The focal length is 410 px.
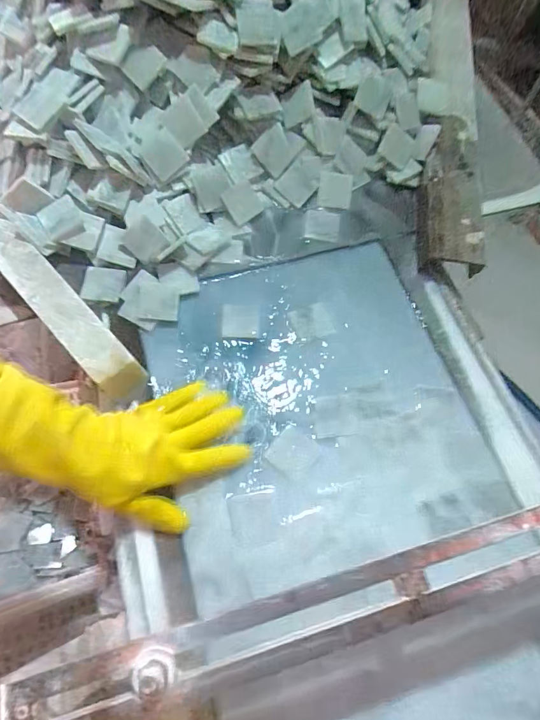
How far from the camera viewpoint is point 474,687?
37.9cm

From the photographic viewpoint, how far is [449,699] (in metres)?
0.376

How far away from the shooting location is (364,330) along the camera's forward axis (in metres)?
0.545

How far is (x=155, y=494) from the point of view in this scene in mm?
431

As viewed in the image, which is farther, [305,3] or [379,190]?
[379,190]

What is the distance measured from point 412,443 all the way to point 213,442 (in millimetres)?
230

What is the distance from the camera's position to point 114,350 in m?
0.473

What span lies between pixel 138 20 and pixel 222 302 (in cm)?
33.0

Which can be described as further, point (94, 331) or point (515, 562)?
point (94, 331)

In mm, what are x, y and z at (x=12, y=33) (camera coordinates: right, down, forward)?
(-335, -424, 530)

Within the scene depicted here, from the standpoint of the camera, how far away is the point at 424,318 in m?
0.544

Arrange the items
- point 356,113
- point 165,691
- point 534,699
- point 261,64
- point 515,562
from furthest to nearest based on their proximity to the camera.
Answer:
point 356,113 > point 261,64 > point 534,699 > point 515,562 > point 165,691

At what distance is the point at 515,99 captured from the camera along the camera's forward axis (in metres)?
1.005

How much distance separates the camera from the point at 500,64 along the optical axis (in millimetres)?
885

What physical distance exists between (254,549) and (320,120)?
568mm

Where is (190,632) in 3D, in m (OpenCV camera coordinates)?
(-0.058, 0.199, 0.297)

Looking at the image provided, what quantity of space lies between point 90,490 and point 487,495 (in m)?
0.417

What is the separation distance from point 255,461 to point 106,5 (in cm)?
53.0

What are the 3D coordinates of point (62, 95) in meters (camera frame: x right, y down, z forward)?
(-0.253, -0.322, 0.496)

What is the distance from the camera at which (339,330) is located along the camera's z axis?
55.0cm

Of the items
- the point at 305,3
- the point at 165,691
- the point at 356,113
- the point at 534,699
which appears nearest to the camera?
the point at 165,691

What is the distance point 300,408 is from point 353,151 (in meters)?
0.379
